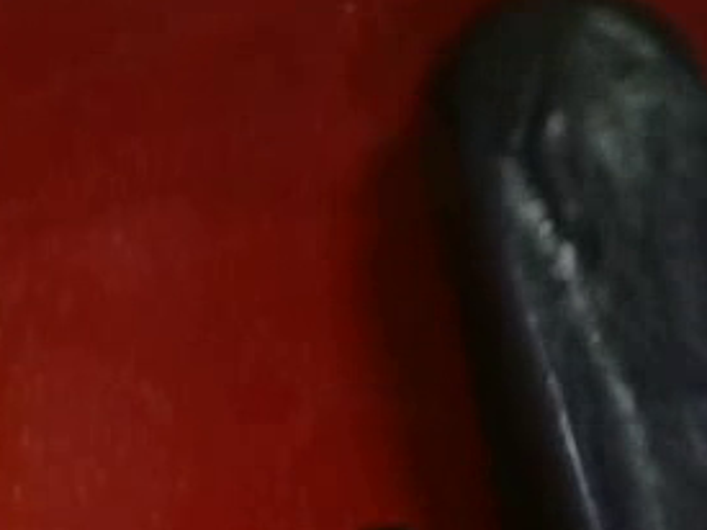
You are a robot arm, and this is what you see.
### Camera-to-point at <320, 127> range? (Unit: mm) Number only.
227

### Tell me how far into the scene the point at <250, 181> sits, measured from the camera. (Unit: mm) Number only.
228

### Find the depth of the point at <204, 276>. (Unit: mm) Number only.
226

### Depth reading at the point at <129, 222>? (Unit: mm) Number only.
227

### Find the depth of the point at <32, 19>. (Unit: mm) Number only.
210

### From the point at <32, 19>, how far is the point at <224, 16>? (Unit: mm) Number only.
26

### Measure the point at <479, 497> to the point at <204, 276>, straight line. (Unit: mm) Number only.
51

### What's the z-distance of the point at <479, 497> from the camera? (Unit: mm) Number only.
218

